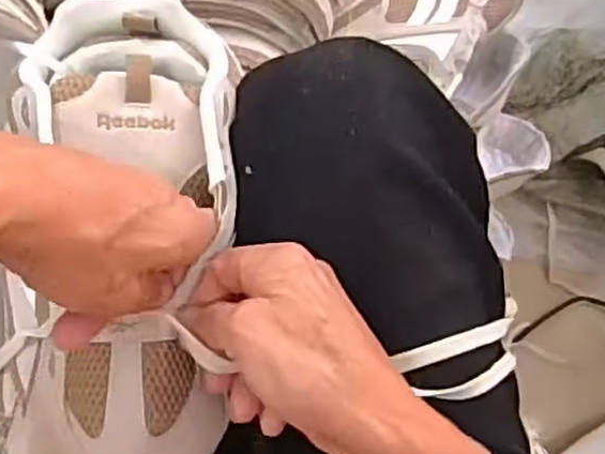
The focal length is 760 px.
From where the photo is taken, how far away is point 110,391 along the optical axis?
32.6 centimetres

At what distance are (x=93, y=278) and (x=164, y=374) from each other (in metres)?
0.085

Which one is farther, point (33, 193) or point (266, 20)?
point (266, 20)

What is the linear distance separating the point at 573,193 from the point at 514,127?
13.1 centimetres

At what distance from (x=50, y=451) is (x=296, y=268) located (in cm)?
14.5

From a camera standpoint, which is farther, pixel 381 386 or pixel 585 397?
pixel 585 397

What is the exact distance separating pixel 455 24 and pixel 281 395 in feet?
1.398

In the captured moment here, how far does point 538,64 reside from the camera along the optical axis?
83.4cm

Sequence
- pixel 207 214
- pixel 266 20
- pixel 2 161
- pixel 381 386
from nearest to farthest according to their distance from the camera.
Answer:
pixel 2 161, pixel 381 386, pixel 207 214, pixel 266 20

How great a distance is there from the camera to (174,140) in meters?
0.343

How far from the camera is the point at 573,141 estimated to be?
2.594 feet

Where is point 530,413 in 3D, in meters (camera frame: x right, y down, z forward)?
(0.235, 0.194, 0.798)

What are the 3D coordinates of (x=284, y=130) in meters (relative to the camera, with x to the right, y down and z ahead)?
(-0.009, -0.045, 0.354)

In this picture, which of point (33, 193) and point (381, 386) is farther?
point (381, 386)

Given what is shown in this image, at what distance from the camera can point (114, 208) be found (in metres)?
0.269

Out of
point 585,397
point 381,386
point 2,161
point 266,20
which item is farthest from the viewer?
point 585,397

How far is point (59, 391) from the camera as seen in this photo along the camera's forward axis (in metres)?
0.342

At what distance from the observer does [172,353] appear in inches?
13.41

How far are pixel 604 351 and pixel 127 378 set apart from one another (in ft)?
1.995

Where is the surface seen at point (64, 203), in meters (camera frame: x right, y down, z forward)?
(-0.080, -0.008, 0.251)

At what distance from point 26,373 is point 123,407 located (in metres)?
0.067

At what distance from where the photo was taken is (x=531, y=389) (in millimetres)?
805

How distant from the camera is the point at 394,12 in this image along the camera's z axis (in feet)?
1.933
